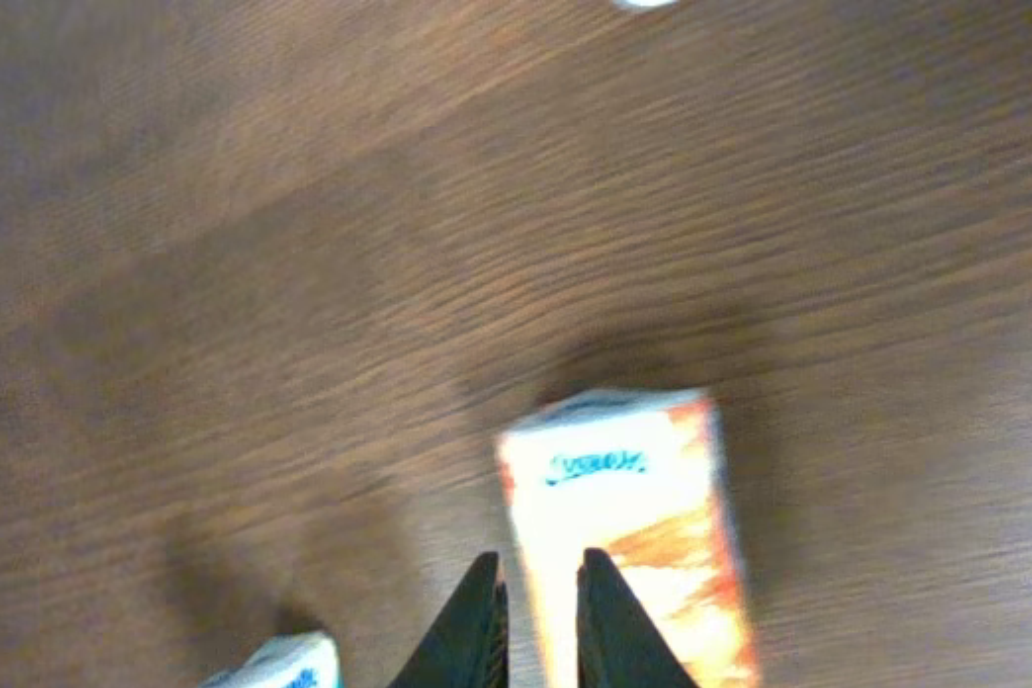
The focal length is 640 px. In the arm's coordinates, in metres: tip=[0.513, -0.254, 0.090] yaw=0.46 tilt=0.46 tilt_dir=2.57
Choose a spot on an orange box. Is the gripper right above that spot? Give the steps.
Orange box: at (609, 461)
Going straight down, the gripper lands at: (607, 478)
Error right in the image ≈ 0.001 m
Error up in the image ≈ 0.004 m
Image right, in the arm's axes = (cos(yaw), sin(yaw)) = (cos(0.46), sin(0.46)) = (0.896, 0.444)
Image up, in the arm's axes = (-sin(yaw), cos(yaw)) = (-0.444, 0.896)
Move = error right × image right + error up × image up = 0.001 × (0.896, 0.444) + 0.004 × (-0.444, 0.896) = (-0.001, 0.004) m
Target = tip + move = (0.513, -0.254) + (-0.001, 0.004) = (0.512, -0.250) m
Length of the move = √((-0.001)² + 0.004²) = 0.004 m
Lined up (within 0.02 m)? 0.004 < 0.02, so yes
